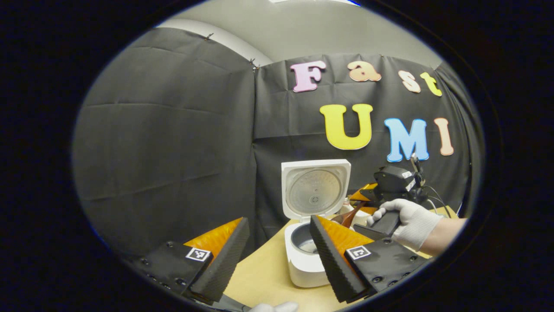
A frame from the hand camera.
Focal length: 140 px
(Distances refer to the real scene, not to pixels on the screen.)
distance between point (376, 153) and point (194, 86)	124.4 cm
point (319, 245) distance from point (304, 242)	43.1 cm
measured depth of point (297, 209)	50.2 cm
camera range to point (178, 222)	52.4 cm
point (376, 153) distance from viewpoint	72.9 cm
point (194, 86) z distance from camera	62.5 cm
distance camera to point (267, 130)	104.4 cm
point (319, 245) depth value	9.9 cm
